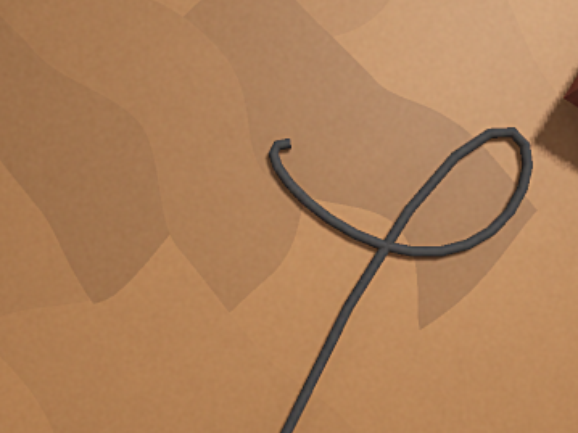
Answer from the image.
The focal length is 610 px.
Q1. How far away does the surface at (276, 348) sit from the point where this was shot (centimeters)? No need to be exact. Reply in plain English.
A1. The surface at (276, 348) appears at a camera distance of 27 cm.

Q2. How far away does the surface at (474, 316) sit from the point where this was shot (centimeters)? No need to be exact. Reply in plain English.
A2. The surface at (474, 316) appears at a camera distance of 27 cm.

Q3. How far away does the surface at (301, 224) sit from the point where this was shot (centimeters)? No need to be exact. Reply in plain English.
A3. The surface at (301, 224) appears at a camera distance of 28 cm.

